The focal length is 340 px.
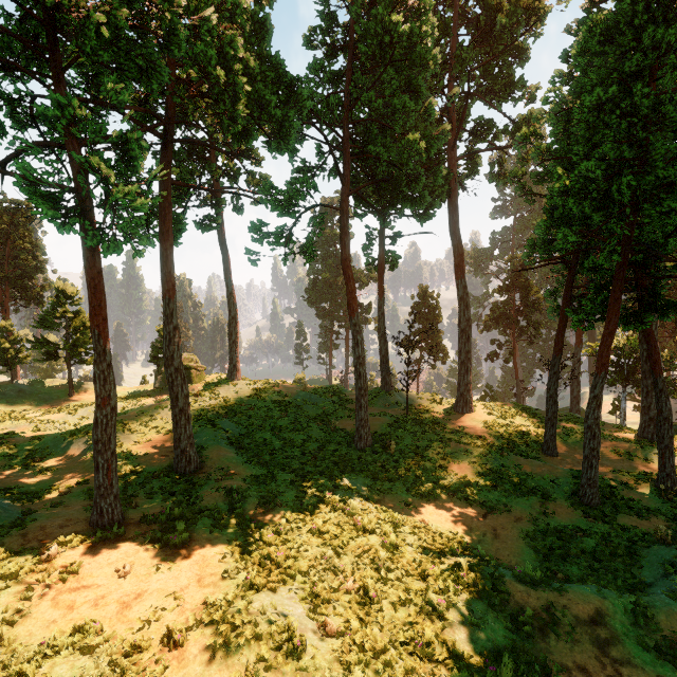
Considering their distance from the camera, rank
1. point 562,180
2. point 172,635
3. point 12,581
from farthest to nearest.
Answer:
point 562,180 → point 12,581 → point 172,635

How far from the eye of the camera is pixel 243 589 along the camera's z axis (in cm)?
771

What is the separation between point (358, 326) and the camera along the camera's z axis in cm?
1853

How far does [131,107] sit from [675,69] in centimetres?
1864

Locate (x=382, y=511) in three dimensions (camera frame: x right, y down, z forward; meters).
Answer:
(1.76, 6.95, 13.59)

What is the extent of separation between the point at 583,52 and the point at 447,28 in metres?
12.8

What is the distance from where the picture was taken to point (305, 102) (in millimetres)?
14391

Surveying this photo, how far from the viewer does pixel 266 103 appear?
13.8 meters

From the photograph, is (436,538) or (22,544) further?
(436,538)

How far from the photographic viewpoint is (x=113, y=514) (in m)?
10.8

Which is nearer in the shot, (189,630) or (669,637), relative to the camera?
(189,630)

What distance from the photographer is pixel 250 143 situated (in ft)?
55.8

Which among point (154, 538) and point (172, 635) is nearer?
point (172, 635)

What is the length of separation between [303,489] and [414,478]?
5948mm

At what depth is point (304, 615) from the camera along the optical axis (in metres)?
7.46

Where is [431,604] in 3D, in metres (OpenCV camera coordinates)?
(2.19, 6.30, 8.02)

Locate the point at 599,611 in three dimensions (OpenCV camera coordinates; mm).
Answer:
(6668, 6993, 8656)

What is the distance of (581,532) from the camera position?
45.0 feet

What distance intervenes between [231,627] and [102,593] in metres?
3.58

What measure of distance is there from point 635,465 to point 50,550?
27571 mm

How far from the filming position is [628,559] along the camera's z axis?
12133mm

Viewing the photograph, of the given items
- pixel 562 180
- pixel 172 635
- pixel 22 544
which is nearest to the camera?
pixel 172 635

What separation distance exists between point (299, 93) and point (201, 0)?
433 centimetres
